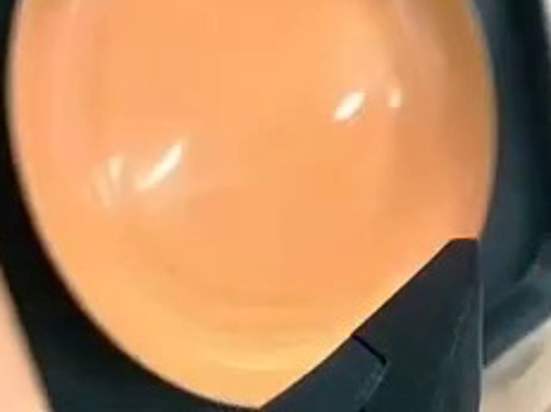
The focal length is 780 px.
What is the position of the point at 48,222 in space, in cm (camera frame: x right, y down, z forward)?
(-7.0, 0.4, 27.3)

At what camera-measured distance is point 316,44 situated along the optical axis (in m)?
0.377

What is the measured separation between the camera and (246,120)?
13.86 inches

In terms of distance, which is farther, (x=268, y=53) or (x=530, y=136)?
(x=530, y=136)

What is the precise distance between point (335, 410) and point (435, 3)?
374mm

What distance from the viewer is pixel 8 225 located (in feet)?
0.984

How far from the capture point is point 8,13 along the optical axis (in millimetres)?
300

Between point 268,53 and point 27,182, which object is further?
point 268,53

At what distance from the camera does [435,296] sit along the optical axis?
0.084m

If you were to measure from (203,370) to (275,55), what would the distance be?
0.466 feet

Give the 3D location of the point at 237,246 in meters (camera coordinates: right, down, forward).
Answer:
(-0.014, 0.017, 0.348)

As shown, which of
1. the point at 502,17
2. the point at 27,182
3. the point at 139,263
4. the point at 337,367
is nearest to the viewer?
the point at 337,367

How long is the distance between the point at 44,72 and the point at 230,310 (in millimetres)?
121

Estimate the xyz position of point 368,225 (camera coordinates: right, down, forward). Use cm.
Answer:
(4.8, 1.0, 39.6)

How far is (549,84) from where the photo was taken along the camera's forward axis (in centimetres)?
48.7

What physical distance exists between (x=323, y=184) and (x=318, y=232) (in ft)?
0.076

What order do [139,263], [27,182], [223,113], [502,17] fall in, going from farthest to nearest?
[502,17] → [223,113] → [139,263] → [27,182]

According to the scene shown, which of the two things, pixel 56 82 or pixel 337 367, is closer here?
pixel 337 367

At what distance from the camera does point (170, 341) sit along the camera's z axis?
305 millimetres

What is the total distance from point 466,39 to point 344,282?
0.150m

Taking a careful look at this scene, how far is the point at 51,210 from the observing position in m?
0.277

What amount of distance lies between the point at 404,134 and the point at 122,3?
16.4cm

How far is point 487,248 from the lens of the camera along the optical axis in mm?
468
